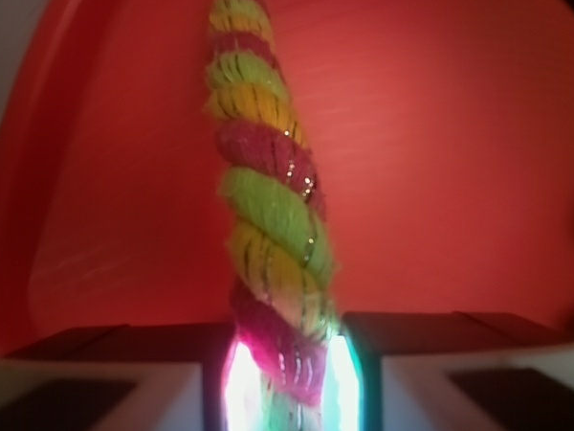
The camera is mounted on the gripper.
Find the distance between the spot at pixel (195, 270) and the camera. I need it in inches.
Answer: 5.1
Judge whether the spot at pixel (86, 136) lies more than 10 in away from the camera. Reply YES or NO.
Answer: NO
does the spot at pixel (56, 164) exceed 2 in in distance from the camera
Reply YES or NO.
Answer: YES
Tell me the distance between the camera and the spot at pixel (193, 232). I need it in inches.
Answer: 4.9
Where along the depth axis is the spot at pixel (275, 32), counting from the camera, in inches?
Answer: 4.5
